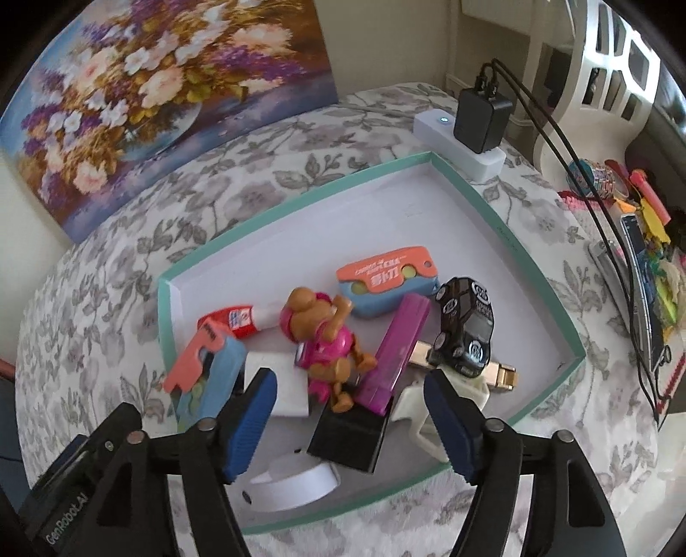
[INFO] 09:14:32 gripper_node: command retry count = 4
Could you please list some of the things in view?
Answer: In view are a robot gripper, a tray of small items, a toy figure in pink, a toy car, a floral cloth, a flower painting, a black charger with cables and a white chair.
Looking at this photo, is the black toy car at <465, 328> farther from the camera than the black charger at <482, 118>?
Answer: no
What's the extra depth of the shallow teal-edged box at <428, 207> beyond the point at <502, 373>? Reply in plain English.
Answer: 7.8 cm behind.
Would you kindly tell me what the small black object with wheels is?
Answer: It is a black toy car.
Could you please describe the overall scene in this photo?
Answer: A robot gripper is positioned over a shallow container holding an assortment of small toys and household items. The container rests on a surface covered with a floral cloth, with a colourful flower painting behind it. A charger with black cables and a cluttered group of other items can be seen to the right.
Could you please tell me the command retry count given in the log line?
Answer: The command retry count is 4.
